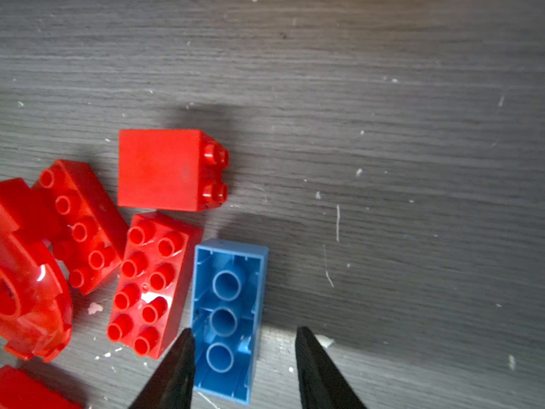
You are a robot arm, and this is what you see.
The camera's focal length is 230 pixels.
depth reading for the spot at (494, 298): 0.110 meters
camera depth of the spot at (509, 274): 0.109 meters
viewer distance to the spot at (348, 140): 0.114 meters
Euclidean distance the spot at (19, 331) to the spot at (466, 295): 0.240 meters
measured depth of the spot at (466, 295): 0.111 meters
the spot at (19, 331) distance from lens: 0.126 meters
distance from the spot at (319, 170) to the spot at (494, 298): 0.090 meters
